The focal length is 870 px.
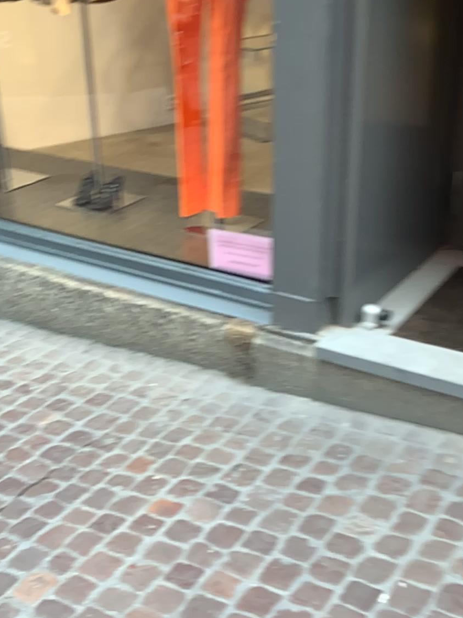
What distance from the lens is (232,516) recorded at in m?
2.50

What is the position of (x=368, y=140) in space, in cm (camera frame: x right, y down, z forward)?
(46, -56, 296)

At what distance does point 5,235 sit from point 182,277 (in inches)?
40.2

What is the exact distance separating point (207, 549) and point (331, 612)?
0.41m

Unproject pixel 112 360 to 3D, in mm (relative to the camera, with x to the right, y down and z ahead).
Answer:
(-477, 204, 3479)

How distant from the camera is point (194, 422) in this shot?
2990 millimetres

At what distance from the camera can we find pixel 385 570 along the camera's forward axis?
7.35ft

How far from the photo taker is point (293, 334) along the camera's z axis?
3.01m

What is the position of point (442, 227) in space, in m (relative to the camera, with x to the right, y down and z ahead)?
(0.89, -0.34, 3.70)

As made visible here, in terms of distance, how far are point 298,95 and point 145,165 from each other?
2.35 metres

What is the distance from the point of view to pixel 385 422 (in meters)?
2.86

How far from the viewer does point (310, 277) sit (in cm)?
296

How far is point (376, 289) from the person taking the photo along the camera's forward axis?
3.27 m

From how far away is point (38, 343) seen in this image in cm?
370

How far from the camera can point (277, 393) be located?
3.08m
